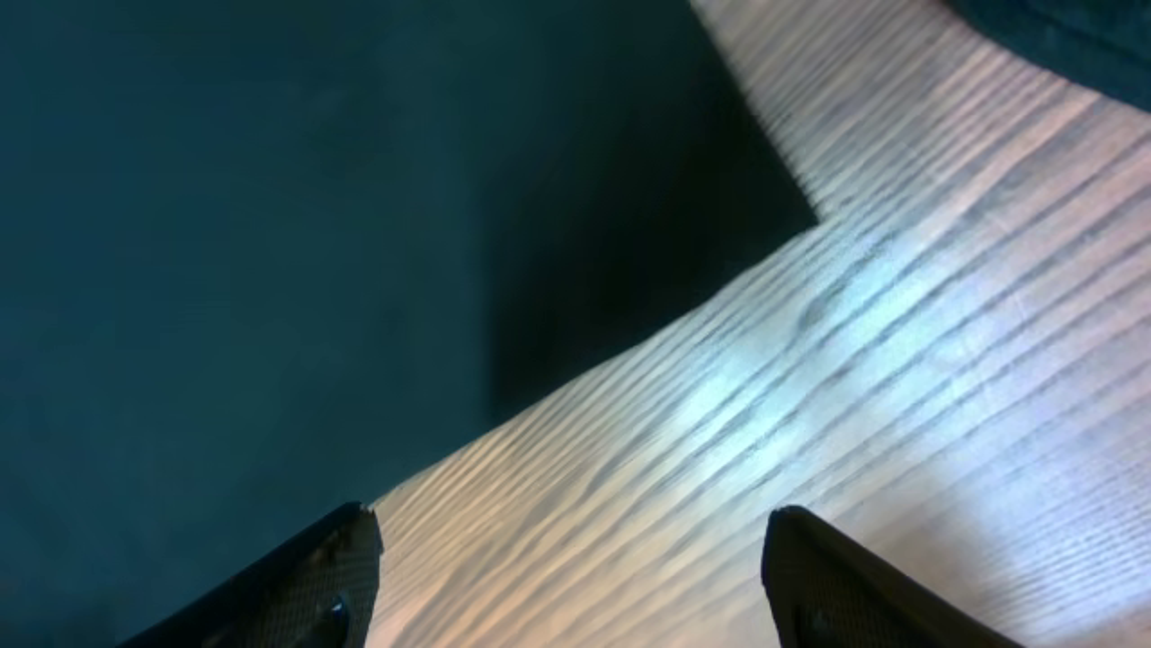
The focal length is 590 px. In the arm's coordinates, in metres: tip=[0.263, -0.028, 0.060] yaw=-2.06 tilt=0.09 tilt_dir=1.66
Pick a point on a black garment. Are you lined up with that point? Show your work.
Black garment: at (365, 206)
Where the gripper would land: (591, 327)
Offset right in the picture ~ -0.059 m
Offset up in the picture ~ 0.032 m
Picture right, in the arm's axes = (cos(yaw), sin(yaw)) = (cos(-2.06), sin(-2.06)) = (-0.470, -0.883)
Picture up, in the arm's axes = (-sin(yaw), cos(yaw)) = (0.883, -0.470)
Move = offset right * picture right + offset up * picture up = -0.059 * (-0.470, -0.883) + 0.032 * (0.883, -0.470) = (0.056, 0.037) m
New position = tip + move = (0.263, -0.028) + (0.056, 0.037) = (0.319, 0.009) m
Length of the move = sqrt(0.056**2 + 0.037**2) = 0.067 m
Lined up (within 0.02 m)? 0.067 >= 0.02, so no
